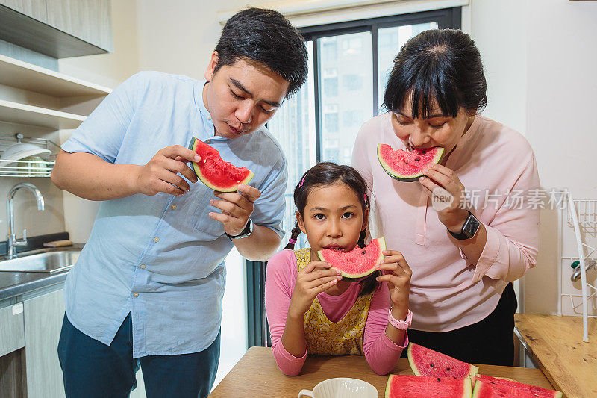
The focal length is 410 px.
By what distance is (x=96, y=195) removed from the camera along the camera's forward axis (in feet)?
4.50

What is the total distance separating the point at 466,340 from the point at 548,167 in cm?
130

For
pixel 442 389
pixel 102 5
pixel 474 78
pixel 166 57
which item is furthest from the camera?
pixel 166 57

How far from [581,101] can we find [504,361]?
1.54 meters

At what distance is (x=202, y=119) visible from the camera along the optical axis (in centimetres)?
154

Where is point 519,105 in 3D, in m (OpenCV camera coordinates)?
(1.33, -0.56, 2.46)

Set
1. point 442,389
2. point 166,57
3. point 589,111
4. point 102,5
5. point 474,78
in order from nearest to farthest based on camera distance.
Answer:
1. point 442,389
2. point 474,78
3. point 589,111
4. point 102,5
5. point 166,57

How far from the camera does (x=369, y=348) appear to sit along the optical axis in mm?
1388

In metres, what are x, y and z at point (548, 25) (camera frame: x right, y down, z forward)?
(1.39, -0.97, 2.27)

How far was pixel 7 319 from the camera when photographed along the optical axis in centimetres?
220

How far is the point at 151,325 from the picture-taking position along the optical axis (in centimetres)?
150

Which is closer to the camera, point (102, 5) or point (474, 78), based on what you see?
point (474, 78)

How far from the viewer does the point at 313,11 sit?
3748 mm

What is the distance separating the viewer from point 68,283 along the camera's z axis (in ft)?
5.31

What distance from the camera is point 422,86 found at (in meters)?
1.27

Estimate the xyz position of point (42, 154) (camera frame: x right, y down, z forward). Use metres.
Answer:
(-1.96, -0.34, 3.12)

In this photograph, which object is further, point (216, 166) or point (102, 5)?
point (102, 5)

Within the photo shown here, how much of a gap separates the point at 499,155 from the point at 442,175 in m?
0.31

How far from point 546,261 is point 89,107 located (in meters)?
3.47

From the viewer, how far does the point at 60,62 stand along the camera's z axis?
3.32 m

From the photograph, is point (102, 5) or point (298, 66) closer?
point (298, 66)

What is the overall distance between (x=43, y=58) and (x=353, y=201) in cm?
291

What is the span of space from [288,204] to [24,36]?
252 centimetres
